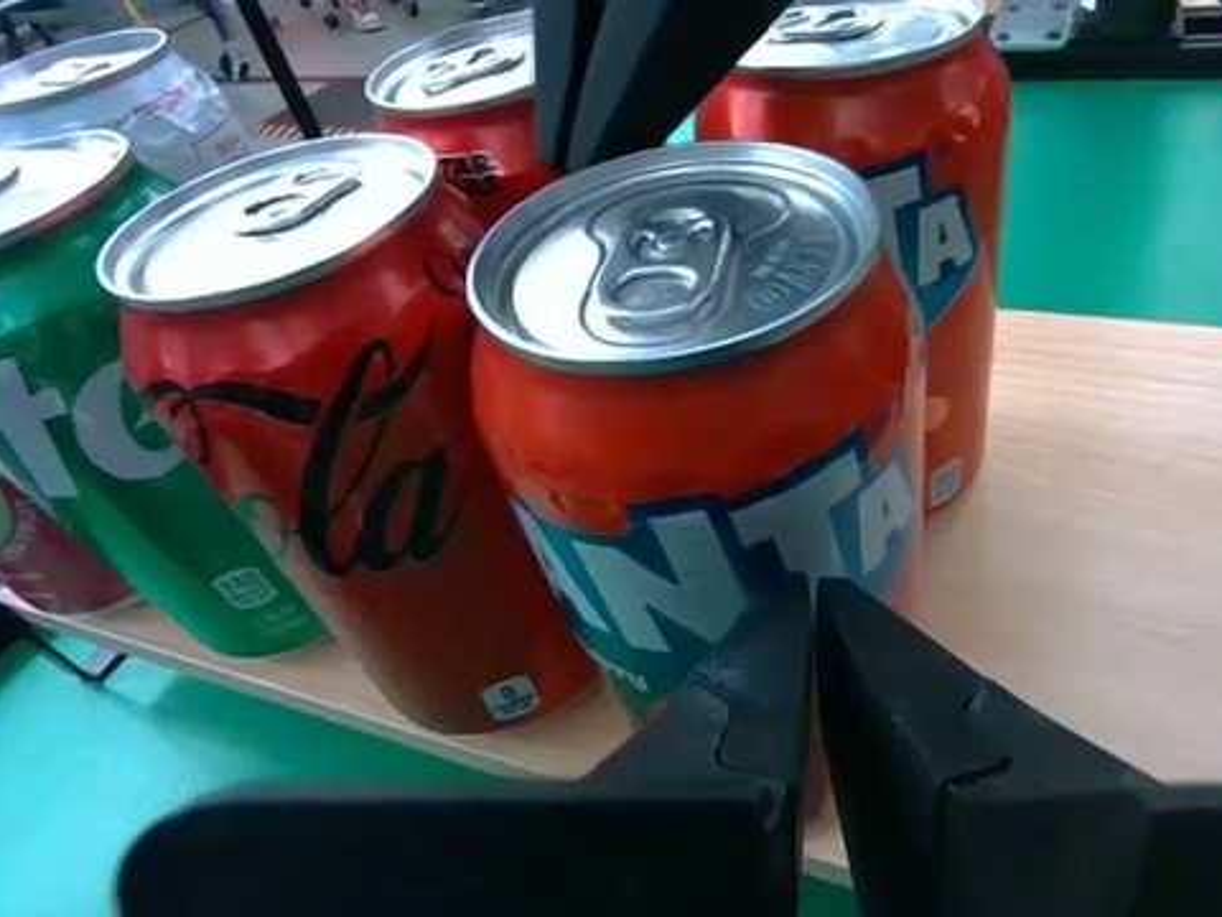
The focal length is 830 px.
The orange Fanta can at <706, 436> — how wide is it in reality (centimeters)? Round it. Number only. 6
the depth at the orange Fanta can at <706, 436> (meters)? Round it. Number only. 0.09
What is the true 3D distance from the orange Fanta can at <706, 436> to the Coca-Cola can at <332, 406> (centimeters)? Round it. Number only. 7
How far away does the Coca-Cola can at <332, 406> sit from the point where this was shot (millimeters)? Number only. 125
